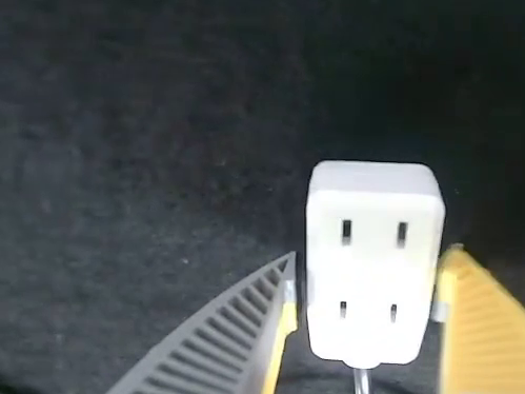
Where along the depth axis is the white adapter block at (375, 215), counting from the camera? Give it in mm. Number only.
102

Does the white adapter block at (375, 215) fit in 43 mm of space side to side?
Yes.

